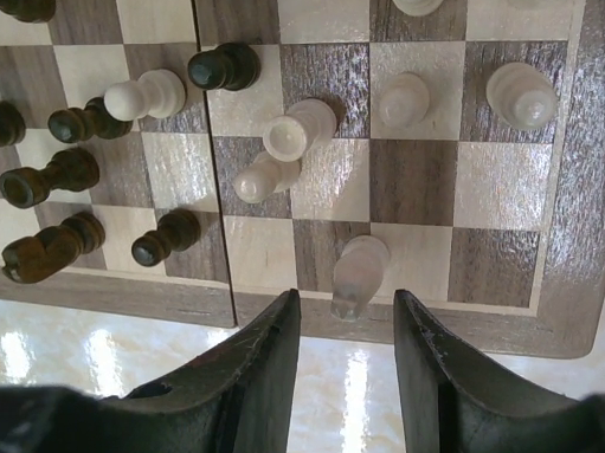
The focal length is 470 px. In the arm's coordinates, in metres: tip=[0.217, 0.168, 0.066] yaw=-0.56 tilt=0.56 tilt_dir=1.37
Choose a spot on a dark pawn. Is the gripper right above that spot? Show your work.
Dark pawn: at (70, 170)
Spot straight below the gripper: (347, 299)
Error right in the image ~ -0.112 m
Error up in the image ~ 0.032 m
Image right, in the arm's axes = (cos(yaw), sin(yaw)) = (cos(-0.56), sin(-0.56)) = (0.847, -0.531)
Image up, in the arm's axes = (-sin(yaw), cos(yaw)) = (0.531, 0.847)
Move = error right * image right + error up * image up = -0.112 * (0.847, -0.531) + 0.032 * (0.531, 0.847) = (-0.078, 0.087) m
Goal = tip + move = (0.217, 0.168) + (-0.078, 0.087) = (0.139, 0.255) m
Distance to move = sqrt((-0.078)**2 + 0.087**2) = 0.117 m
Lined up (within 0.02 m)? 0.117 >= 0.02, so no
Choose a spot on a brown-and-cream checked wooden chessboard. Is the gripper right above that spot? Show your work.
Brown-and-cream checked wooden chessboard: at (496, 218)
Spot straight below the gripper: (347, 299)
Error right in the image ~ 0.046 m
Error up in the image ~ 0.022 m
Image right, in the arm's axes = (cos(yaw), sin(yaw)) = (cos(-0.56), sin(-0.56)) = (0.847, -0.531)
Image up, in the arm's axes = (-sin(yaw), cos(yaw)) = (0.531, 0.847)
Move = error right * image right + error up * image up = 0.046 * (0.847, -0.531) + 0.022 * (0.531, 0.847) = (0.051, -0.006) m
Goal = tip + move = (0.217, 0.168) + (0.051, -0.006) = (0.268, 0.162) m
Distance to move = sqrt(0.051**2 + (-0.006)**2) = 0.051 m
Lined up (within 0.02 m)? 0.051 >= 0.02, so no
